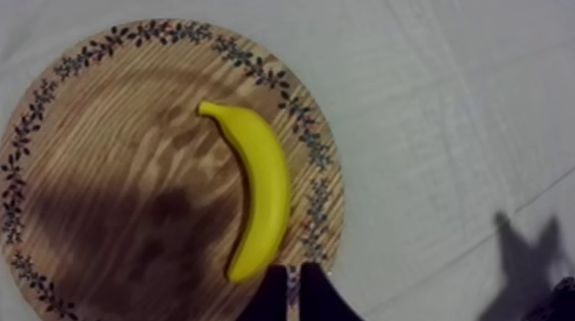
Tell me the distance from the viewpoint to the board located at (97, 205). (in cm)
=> 31.9 cm
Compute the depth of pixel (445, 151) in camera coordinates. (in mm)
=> 391 mm
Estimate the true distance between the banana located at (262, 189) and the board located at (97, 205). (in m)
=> 0.149 m
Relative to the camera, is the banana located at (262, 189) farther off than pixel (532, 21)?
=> no
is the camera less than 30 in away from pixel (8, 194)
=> yes
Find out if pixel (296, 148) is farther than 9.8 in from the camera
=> yes
